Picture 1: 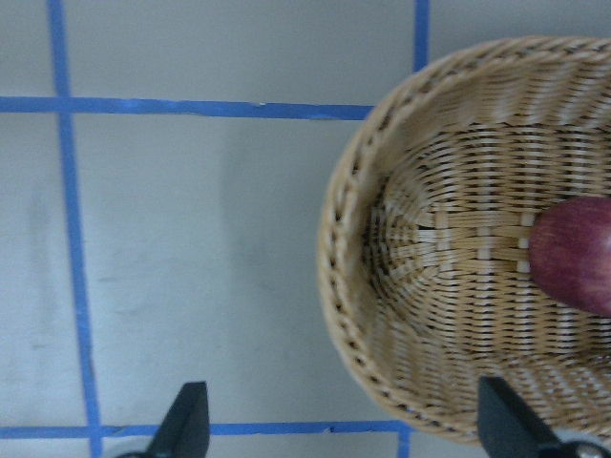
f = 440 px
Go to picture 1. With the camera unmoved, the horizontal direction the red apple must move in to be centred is left.
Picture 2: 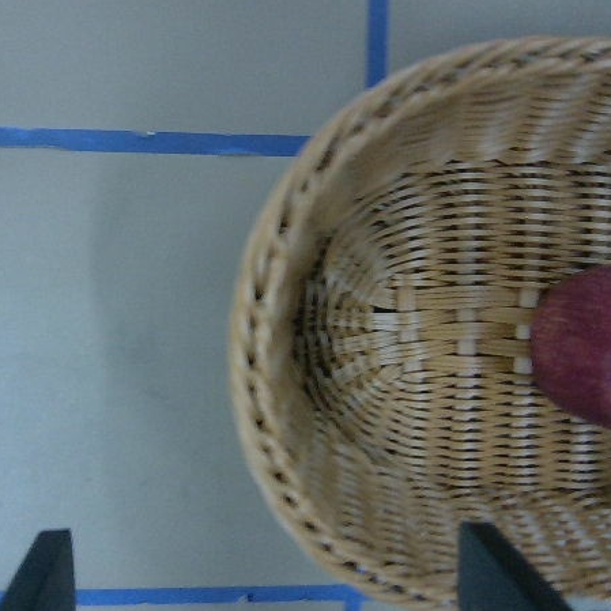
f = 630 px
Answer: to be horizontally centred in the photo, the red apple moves left.
